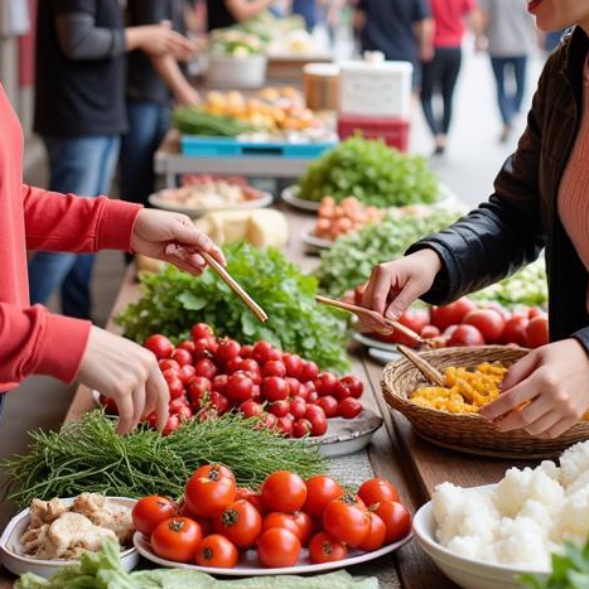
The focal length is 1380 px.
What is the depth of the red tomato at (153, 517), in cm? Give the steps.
Opposite edges: (131, 513), (175, 513)
True size ≈ 7.4 cm
Size in the image = 175 - 131 = 44 px
Depth = focal length · true size / size in the image = 1380 · 7.4 / 44 = 232.1 cm
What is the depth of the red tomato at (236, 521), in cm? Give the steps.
Opposite edges: (254, 503), (226, 538)
True size ≈ 7.4 cm
Size in the image = √((254 - 226)² + (538 - 503)²) = 45 px
Depth = focal length · true size / size in the image = 1380 · 7.4 / 45 = 226.9 cm
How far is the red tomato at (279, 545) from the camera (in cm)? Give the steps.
Opposite edges: (256, 547), (302, 547)
True size ≈ 7.2 cm
Size in the image = 302 - 256 = 46 px
Depth = focal length · true size / size in the image = 1380 · 7.2 / 46 = 216.0 cm
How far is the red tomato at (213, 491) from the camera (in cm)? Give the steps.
Opposite edges: (210, 464), (210, 519)
True size ≈ 9.2 cm
Size in the image = 519 - 464 = 55 px
Depth = focal length · true size / size in the image = 1380 · 9.2 / 55 = 230.8 cm
